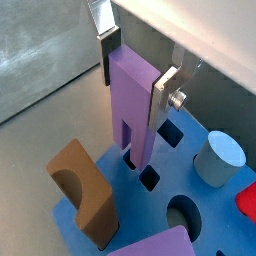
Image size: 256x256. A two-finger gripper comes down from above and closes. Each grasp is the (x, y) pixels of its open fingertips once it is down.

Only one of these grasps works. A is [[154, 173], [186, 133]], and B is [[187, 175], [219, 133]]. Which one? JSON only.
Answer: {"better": "B", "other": "misses"}

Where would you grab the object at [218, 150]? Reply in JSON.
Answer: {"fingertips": [[206, 133], [229, 200]]}

